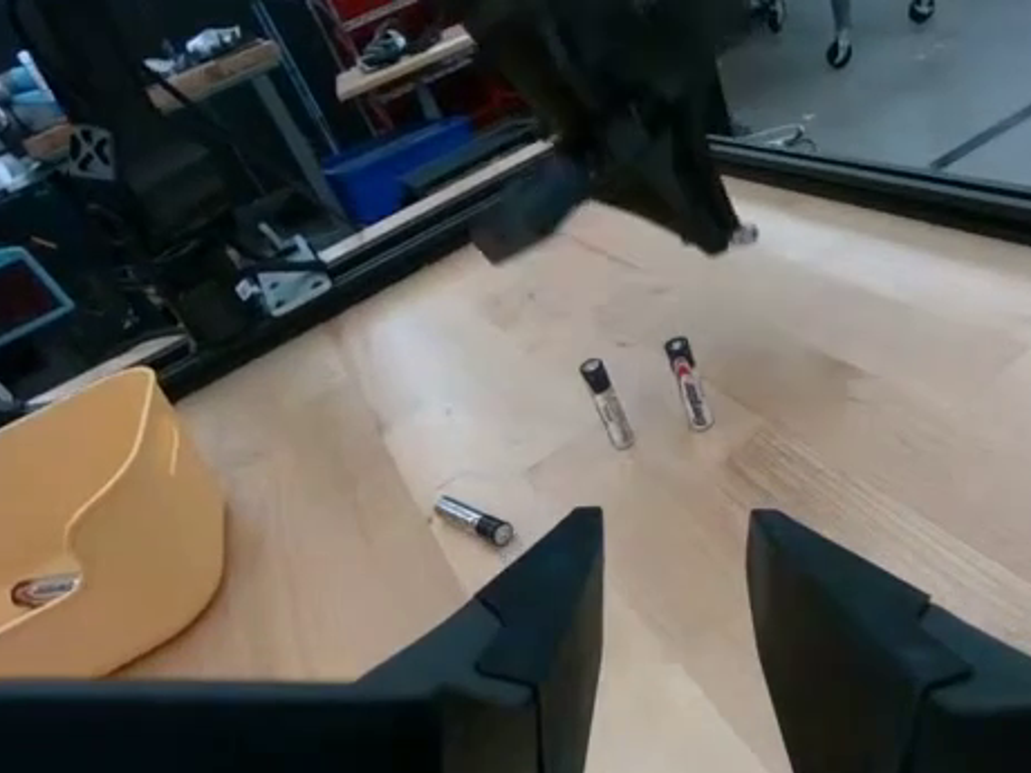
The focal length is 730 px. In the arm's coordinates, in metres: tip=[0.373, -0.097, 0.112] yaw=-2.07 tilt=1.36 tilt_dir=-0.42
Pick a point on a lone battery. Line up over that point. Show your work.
Lone battery: at (474, 520)
Where the gripper would land: below the picture
Offset right in the picture ~ -0.111 m
Offset up in the picture ~ 0.143 m
Picture right, in the arm's axes = (cos(yaw), sin(yaw)) = (cos(-2.07), sin(-2.07)) = (-0.479, -0.878)
Picture up, in the arm's axes = (-sin(yaw), cos(yaw)) = (0.878, -0.479)
Move = offset right * picture right + offset up * picture up = -0.111 * (-0.479, -0.878) + 0.143 * (0.878, -0.479) = (0.179, 0.029) m
New position = tip + move = (0.373, -0.097) + (0.179, 0.029) = (0.552, -0.068) m
Length of the move = sqrt(0.179**2 + 0.029**2) = 0.181 m
Lined up before moving (within 0.02 m)? 0.181 >= 0.02, so no
